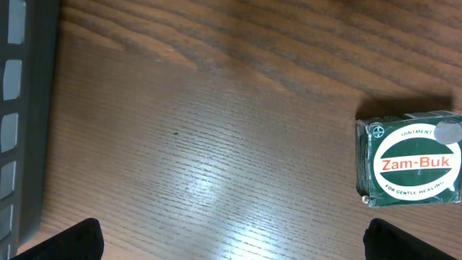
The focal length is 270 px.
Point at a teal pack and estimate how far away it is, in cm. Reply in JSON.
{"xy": [408, 143], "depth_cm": 18.3}
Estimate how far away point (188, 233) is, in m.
0.24
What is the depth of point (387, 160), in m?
0.19
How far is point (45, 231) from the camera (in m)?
0.26
